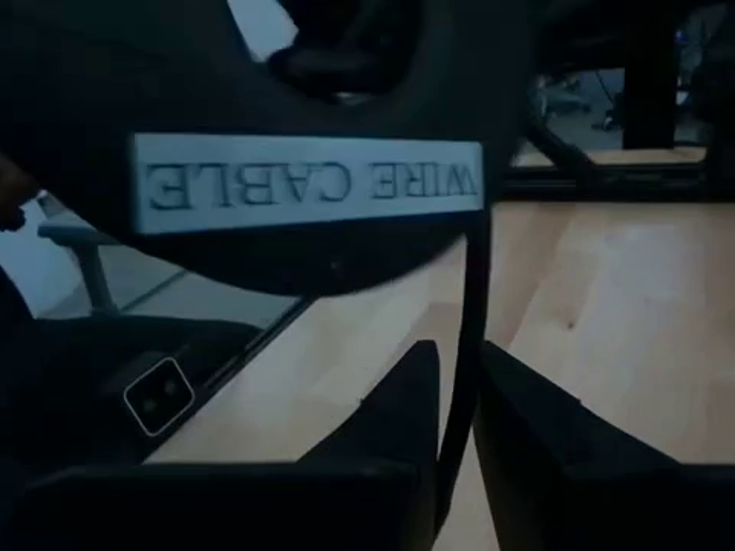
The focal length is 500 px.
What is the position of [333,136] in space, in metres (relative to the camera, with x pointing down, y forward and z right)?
(-0.015, 0.056, -0.004)

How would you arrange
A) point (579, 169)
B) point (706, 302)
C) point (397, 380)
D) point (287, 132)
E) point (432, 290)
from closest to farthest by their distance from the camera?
point (287, 132)
point (397, 380)
point (706, 302)
point (432, 290)
point (579, 169)

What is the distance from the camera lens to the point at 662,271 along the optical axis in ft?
1.313

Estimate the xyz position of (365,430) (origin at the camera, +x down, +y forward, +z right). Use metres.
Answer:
(0.021, 0.067, 0.000)

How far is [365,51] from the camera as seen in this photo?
0.207 feet

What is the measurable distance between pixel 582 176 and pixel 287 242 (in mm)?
559

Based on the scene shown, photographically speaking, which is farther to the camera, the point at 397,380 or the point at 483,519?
the point at 483,519

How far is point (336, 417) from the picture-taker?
0.342 meters

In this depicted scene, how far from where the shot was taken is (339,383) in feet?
1.225

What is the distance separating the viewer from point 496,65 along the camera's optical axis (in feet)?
0.227

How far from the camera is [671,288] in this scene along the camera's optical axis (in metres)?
0.377

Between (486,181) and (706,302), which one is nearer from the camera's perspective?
(486,181)

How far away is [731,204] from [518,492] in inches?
21.11

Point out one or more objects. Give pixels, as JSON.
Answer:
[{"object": "cord", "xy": [475, 308]}]

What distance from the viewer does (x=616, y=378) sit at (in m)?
0.310

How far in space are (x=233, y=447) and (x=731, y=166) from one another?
1.698 ft

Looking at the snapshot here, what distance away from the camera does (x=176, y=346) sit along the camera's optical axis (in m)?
0.383

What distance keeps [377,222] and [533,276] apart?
40.7 cm
